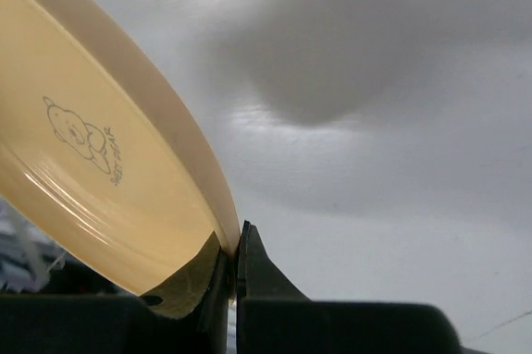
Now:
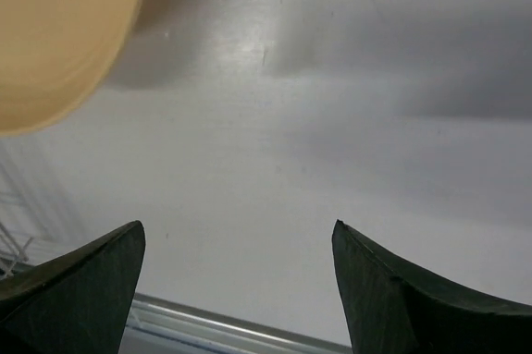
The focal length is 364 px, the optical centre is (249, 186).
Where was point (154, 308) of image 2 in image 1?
hidden
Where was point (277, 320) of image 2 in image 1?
hidden
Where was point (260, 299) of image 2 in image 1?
hidden
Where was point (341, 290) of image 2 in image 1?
on the gripper
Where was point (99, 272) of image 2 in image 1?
on the gripper
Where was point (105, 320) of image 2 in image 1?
on the gripper
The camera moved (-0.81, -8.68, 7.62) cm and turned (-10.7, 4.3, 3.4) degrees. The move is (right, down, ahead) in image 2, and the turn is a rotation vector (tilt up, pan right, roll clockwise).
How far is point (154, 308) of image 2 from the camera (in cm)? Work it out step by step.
Same point in image 1: hidden, so can't triangulate
Depth: about 41.5 cm
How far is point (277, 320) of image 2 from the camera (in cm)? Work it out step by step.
Same point in image 1: hidden, so can't triangulate
Depth: about 34.6 cm
